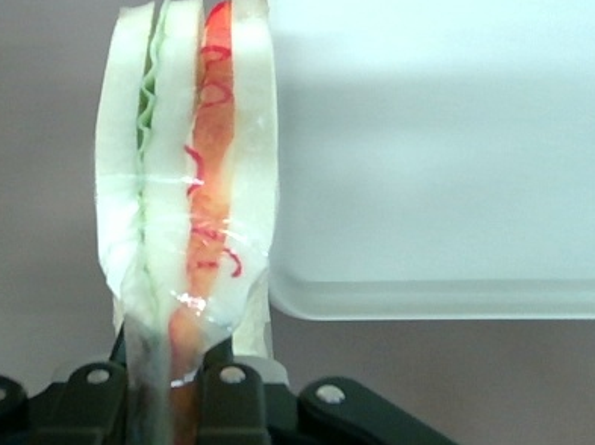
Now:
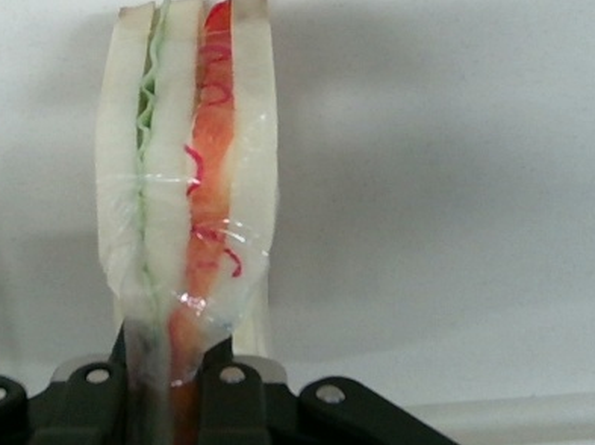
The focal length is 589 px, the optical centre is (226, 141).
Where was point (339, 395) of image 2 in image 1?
on the gripper
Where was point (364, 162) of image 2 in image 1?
[585, 76]
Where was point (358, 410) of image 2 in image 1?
on the gripper
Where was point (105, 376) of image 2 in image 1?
on the gripper
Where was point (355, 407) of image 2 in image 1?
on the gripper
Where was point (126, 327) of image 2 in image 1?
on the gripper
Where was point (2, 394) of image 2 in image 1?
on the gripper
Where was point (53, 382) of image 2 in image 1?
on the gripper
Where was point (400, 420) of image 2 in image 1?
on the gripper
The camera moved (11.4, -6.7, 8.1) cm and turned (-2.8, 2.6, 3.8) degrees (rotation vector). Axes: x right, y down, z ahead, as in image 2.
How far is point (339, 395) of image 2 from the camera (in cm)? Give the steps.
In image 1: it moves with the camera, so can't triangulate
Estimated depth ≈ 10.8 cm
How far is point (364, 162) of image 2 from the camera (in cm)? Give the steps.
In image 1: (585, 76)
Lens distortion: small
Without the rotation = (585, 76) rotated by (2.8, -2.6, -3.8) degrees = (546, 26)
Parallax in x = 546 − 364 = 182 px
Pixels from centre = 546 − 226 = 320 px
Depth = (focal length × move right − pixels from centre × move ahead) ÷ parallax = (589 × 11.4 − 320 × 8.1) ÷ 182 = (6714.6 − 2592) ÷ 182 = 4122.6 ÷ 182 = 22.7 cm
